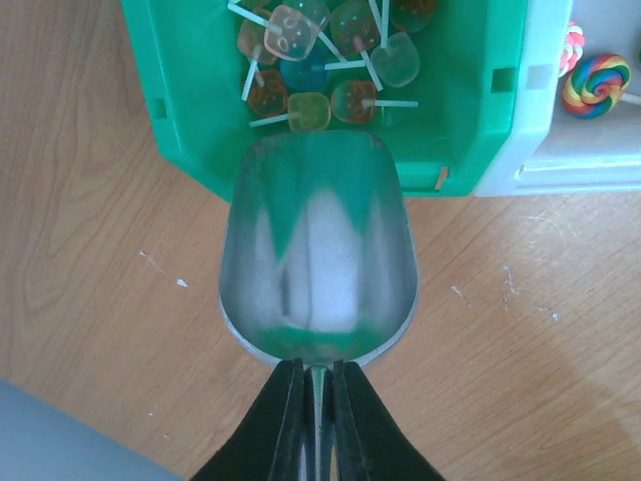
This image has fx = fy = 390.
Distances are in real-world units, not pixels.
[request] Between pixel column 248, row 167 and pixel column 244, row 193, what's the distance? Round it.
[reply] 0.01 m.
[request] If you measured straight from pixel column 270, row 278 to pixel column 561, row 143 with a ruler, what would you get? Round it.
[reply] 0.14 m.
[request] Tell me the distance between the camera and pixel column 569, row 78. Round it.
[reply] 0.17 m.
[request] Report the depth value at pixel column 248, row 167. Round it.
[reply] 0.13 m.
[request] Range to pixel column 561, row 143? Round it.
[reply] 0.16 m.
[request] Would you say pixel column 270, row 278 sits under 0.08 m away from the camera? (yes/no)
[reply] No.
[request] Distance of pixel column 501, row 280 relative to pixel column 121, row 220? Round it.
[reply] 0.24 m.
[request] How far does the camera sit from pixel column 121, row 220? Round it.
[reply] 0.26 m.
